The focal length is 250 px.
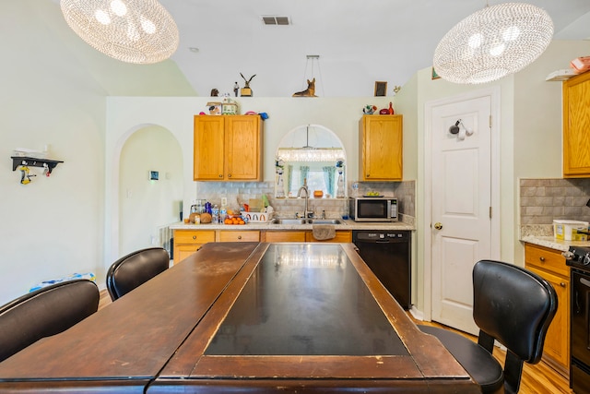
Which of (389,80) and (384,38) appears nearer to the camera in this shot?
(384,38)

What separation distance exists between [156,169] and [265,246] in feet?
11.7

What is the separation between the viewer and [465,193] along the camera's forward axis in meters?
2.53

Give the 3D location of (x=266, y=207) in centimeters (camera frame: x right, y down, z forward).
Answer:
(-38, 14, 345)

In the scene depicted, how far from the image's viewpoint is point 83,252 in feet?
10.5

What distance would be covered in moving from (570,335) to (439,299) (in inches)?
39.6

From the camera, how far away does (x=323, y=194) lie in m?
3.68

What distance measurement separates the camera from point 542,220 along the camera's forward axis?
2232 millimetres

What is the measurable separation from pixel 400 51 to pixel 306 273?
3.78 meters

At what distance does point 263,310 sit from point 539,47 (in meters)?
2.04

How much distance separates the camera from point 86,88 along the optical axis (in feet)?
10.4

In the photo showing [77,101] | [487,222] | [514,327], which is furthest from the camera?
[77,101]

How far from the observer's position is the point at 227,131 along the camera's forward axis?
3.26 metres

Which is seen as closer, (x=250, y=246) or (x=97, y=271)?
(x=250, y=246)

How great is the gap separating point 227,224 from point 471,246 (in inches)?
104

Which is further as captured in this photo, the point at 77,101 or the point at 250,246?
the point at 77,101

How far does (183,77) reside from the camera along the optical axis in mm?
4949

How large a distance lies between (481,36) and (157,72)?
456 centimetres

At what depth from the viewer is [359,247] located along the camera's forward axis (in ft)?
9.51

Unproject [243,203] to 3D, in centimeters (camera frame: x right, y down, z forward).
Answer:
(-73, 9, 362)

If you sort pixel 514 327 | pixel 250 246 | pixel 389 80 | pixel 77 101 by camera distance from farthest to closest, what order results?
pixel 389 80
pixel 77 101
pixel 250 246
pixel 514 327

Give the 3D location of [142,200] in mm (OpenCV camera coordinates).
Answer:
(-2517, 61, 4184)

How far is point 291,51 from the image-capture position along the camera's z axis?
372cm
